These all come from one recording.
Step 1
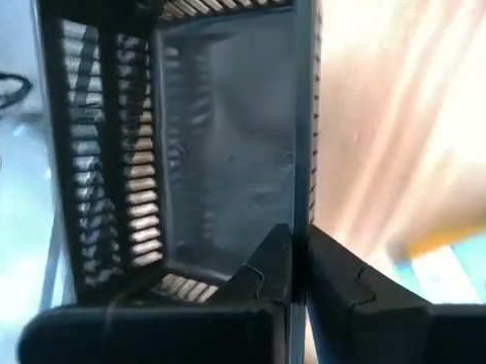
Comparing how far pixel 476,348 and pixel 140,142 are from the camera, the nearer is pixel 476,348.
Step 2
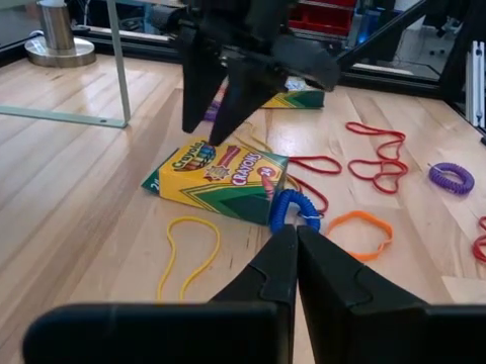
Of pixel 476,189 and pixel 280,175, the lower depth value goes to pixel 280,175.
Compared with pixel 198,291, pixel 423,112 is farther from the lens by 12.1 in.
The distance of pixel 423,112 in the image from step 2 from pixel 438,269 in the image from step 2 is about 14.3 in.
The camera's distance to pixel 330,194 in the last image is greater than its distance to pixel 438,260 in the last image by 2.4 in.
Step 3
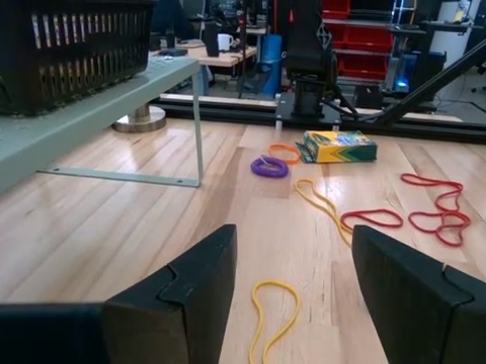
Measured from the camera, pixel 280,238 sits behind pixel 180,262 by 9.9 in.
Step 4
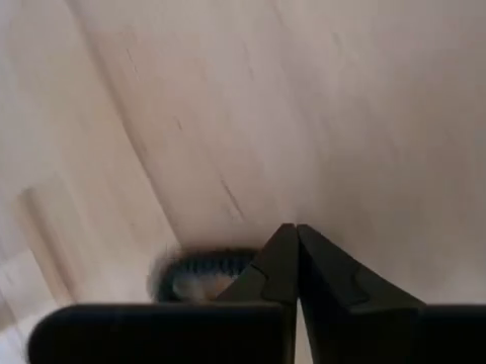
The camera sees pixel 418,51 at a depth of 3.2 in.
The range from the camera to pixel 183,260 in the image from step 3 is 3.2 in.
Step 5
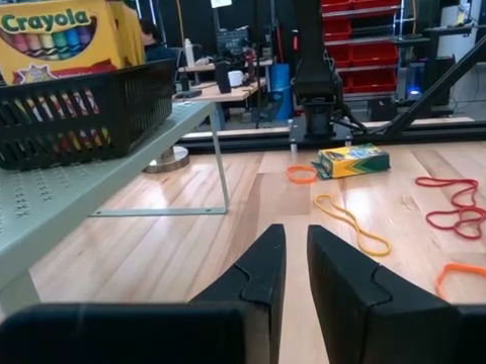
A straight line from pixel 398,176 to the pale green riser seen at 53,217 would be 18.7 in long.
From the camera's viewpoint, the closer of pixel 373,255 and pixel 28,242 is pixel 28,242.
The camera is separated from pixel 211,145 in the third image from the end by 21.6 in.
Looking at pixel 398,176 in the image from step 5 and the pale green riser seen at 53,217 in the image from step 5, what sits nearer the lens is the pale green riser seen at 53,217 in the image from step 5.
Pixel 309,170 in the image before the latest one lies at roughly 4.0 in from the camera.
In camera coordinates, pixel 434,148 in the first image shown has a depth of 6.4 in.
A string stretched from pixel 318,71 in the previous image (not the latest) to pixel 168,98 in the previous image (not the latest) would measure 2.1 in.
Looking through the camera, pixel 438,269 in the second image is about 9.5 in away.
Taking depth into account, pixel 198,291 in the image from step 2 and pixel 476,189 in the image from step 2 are 12.6 in apart.
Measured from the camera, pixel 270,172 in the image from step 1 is 5.7 in away.
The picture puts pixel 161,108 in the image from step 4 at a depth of 4.8 in.
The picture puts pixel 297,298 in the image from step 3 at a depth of 10.3 in.
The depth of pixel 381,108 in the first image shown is 6.8 in.
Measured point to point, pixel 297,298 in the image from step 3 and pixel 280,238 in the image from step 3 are 3.1 in apart.
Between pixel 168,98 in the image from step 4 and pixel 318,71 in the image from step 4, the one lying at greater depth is pixel 168,98 in the image from step 4.
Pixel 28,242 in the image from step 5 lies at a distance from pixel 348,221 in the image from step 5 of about 13.2 in.
